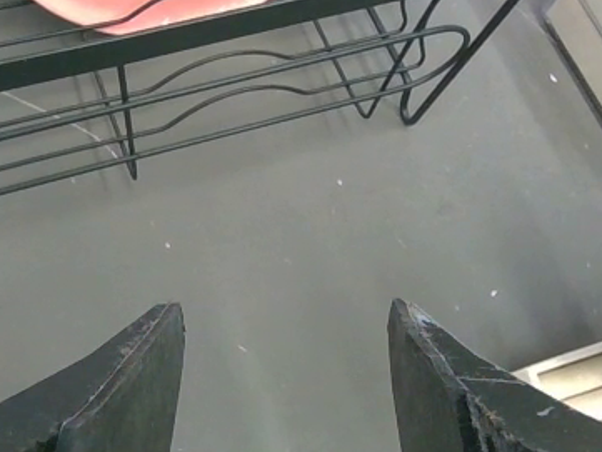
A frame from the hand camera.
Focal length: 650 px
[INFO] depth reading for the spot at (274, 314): 34.3 centimeters
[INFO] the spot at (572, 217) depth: 39.4 centimeters
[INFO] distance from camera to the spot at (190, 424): 31.5 centimeters
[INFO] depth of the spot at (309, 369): 33.5 centimeters
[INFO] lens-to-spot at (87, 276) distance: 33.5 centimeters
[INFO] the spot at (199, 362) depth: 32.7 centimeters
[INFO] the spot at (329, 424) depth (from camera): 32.6 centimeters
